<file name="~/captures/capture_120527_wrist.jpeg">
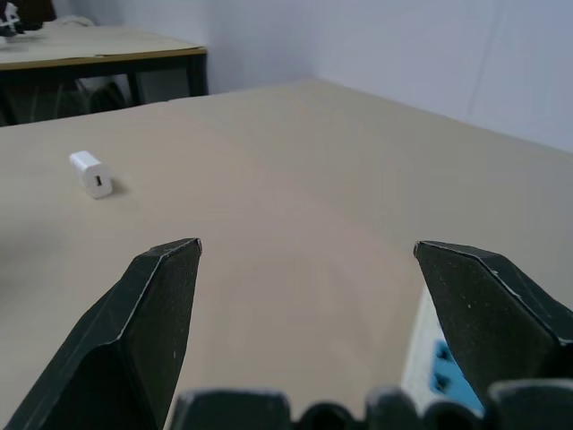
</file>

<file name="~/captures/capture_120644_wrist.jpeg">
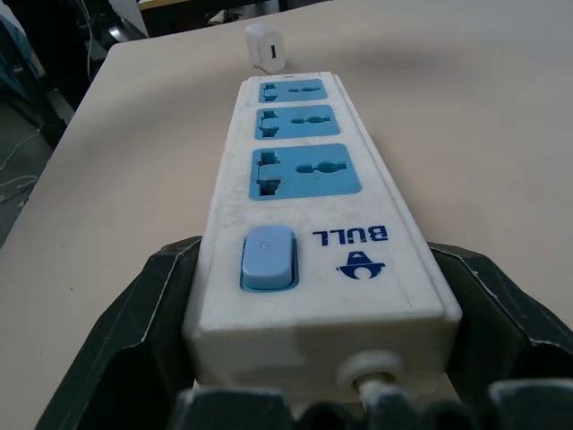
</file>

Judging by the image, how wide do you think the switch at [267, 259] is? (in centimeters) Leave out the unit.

1.2

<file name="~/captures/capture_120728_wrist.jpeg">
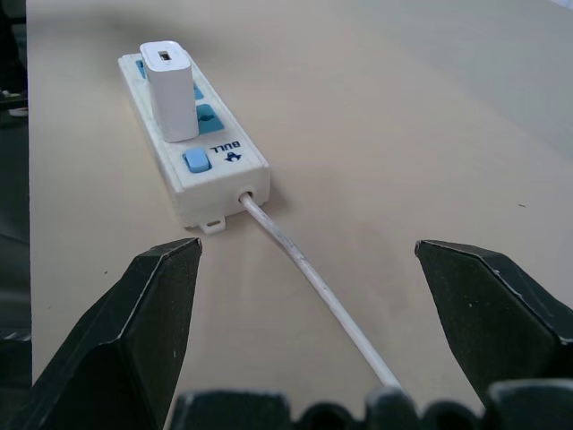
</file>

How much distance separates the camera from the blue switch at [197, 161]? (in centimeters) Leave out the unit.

18.8

